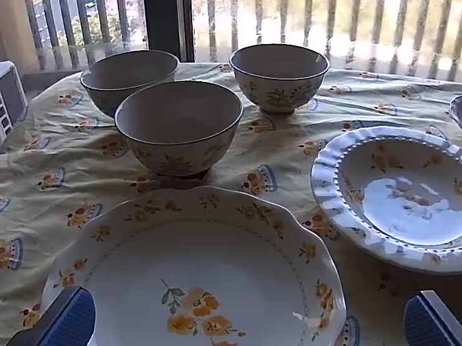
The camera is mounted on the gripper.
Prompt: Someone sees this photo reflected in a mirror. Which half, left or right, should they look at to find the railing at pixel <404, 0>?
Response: left

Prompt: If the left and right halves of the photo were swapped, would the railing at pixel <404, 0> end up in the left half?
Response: yes

